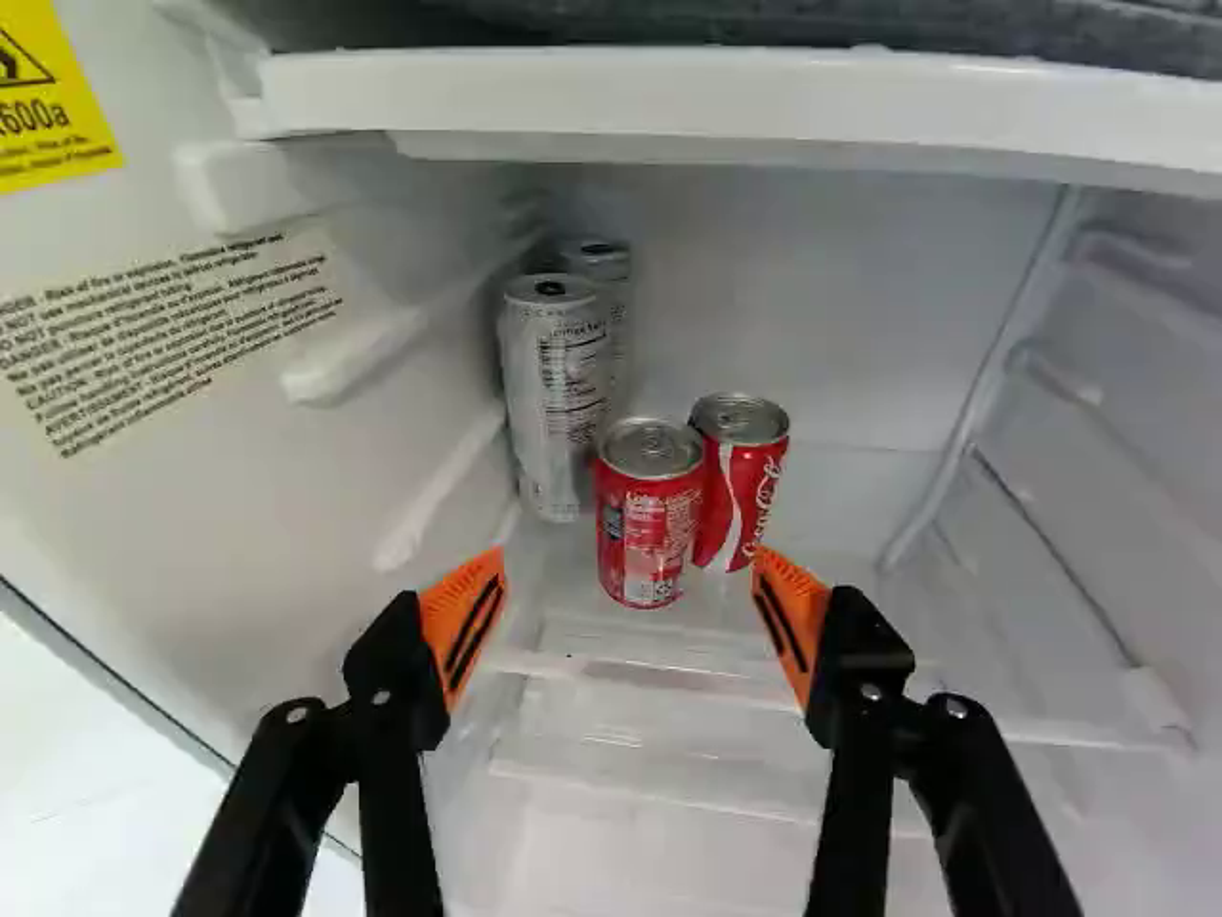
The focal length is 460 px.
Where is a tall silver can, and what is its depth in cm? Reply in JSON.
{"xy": [554, 316], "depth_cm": 24.5}
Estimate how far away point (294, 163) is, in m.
0.13
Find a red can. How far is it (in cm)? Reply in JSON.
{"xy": [652, 459], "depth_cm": 23.2}
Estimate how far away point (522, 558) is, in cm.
36.8
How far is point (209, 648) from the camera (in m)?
0.13
